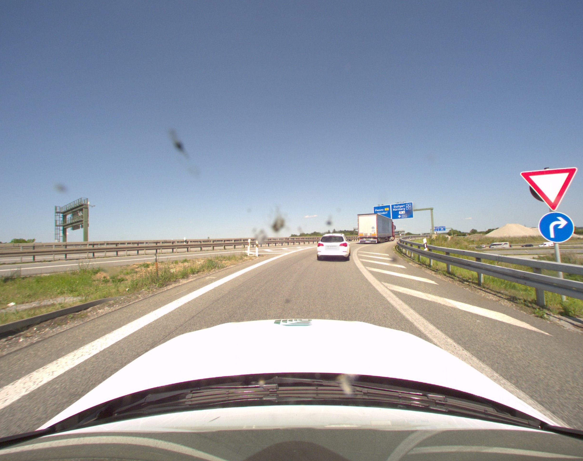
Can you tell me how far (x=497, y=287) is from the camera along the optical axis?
6.67 meters

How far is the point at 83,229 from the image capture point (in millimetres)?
42712

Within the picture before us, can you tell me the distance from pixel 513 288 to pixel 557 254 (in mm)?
63498

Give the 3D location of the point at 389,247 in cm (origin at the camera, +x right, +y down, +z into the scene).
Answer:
(1011, 169, 2397)

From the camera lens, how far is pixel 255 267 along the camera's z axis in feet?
32.7

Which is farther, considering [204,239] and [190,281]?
[204,239]

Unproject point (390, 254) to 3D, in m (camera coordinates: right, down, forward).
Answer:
(6.82, 1.66, 15.99)

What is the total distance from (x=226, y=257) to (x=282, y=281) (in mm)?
6909

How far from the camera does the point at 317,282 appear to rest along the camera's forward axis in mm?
7211

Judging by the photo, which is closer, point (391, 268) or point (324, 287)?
point (324, 287)

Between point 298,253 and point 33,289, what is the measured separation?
13.1m

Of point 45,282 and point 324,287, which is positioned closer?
point 324,287

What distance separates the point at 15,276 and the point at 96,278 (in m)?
2.48

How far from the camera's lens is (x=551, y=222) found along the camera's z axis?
18.8 feet

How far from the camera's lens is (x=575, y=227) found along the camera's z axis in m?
5.56

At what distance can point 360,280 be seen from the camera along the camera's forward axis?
7.43 metres

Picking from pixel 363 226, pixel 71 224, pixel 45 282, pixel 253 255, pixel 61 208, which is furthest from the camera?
pixel 61 208

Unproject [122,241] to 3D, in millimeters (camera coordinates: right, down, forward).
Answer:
(-12358, 796, 16874)

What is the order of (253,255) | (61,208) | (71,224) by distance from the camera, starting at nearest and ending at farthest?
(253,255) → (71,224) → (61,208)

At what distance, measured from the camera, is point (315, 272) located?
8.99 m

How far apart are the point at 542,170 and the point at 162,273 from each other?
1074cm

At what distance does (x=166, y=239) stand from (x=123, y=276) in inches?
450

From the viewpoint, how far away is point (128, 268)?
980 cm
